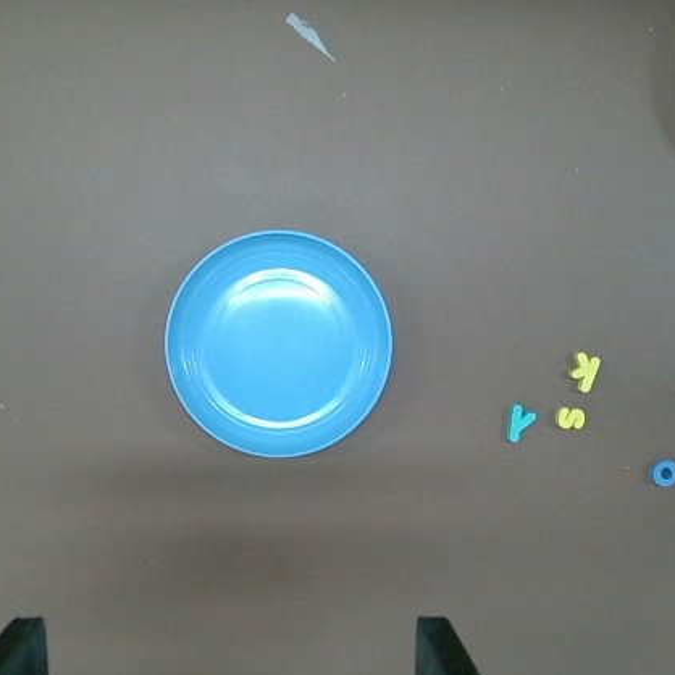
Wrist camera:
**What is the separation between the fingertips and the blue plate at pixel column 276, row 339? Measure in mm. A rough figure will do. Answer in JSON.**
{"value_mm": 412}

